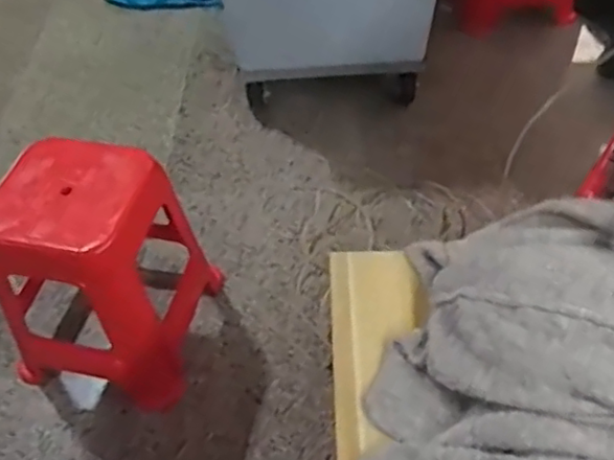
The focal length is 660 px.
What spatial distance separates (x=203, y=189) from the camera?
1986 mm

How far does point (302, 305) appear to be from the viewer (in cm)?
169.3

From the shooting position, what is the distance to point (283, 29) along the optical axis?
1.92 meters

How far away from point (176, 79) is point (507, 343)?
72.36 inches

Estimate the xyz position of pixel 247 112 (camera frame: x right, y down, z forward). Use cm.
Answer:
(-19.8, -39.0, 219.0)

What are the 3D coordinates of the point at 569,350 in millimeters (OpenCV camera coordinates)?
(286, 132, 728)

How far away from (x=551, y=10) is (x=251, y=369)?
5.394 feet

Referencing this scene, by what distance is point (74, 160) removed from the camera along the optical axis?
1392mm

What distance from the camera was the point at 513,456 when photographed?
0.70m

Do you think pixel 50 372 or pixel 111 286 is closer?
pixel 111 286

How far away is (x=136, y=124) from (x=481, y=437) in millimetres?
1755

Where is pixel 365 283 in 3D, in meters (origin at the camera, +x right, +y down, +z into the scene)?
(0.078, 0.072, 0.887)

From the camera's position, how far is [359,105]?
2169 millimetres

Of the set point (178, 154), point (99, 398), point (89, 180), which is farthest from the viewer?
point (178, 154)

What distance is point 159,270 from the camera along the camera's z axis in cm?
170.3

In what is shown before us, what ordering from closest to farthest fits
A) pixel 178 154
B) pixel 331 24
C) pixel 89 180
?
1. pixel 89 180
2. pixel 331 24
3. pixel 178 154

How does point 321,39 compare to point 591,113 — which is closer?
point 321,39

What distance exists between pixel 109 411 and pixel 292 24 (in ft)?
3.77

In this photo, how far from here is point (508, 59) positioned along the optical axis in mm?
2312

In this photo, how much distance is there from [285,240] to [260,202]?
0.505 ft

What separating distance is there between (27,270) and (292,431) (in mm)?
671

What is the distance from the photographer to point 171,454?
1.45 m

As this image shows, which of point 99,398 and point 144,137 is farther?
point 144,137
